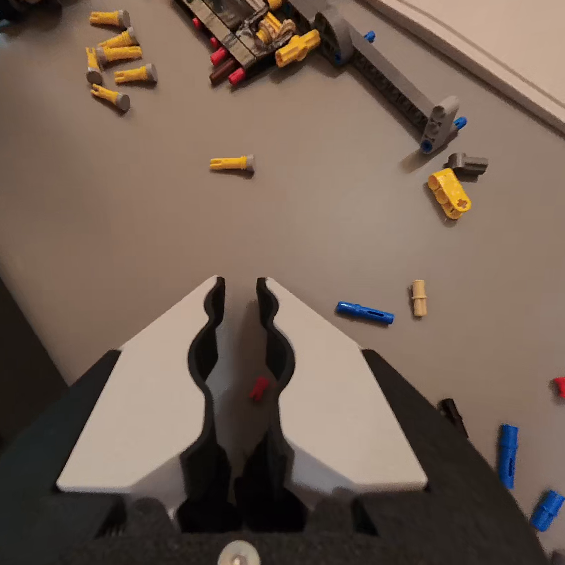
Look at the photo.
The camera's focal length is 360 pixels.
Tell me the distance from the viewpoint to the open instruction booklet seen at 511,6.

Looks like 8.3 in.

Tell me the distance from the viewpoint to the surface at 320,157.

Looks like 7.3 in.

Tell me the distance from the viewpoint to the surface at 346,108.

Looks like 7.6 in.

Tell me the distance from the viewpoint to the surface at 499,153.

Looks like 7.5 in.

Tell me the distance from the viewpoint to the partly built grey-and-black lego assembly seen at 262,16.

Looks like 7.7 in.

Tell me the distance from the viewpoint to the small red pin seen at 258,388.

Looks like 5.7 in.

